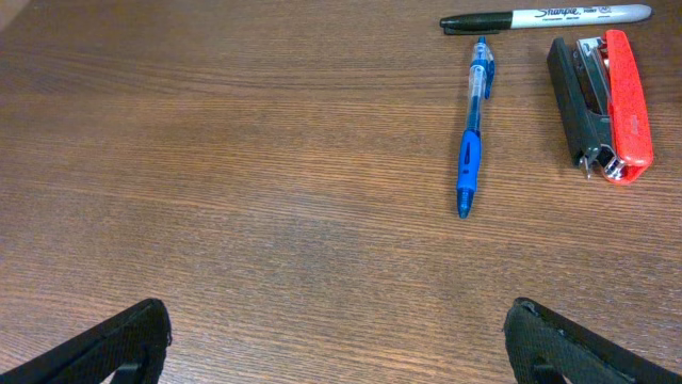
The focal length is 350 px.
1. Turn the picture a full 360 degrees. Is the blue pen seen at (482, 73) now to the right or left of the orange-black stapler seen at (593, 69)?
left
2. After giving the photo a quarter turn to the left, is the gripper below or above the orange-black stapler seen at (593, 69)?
below
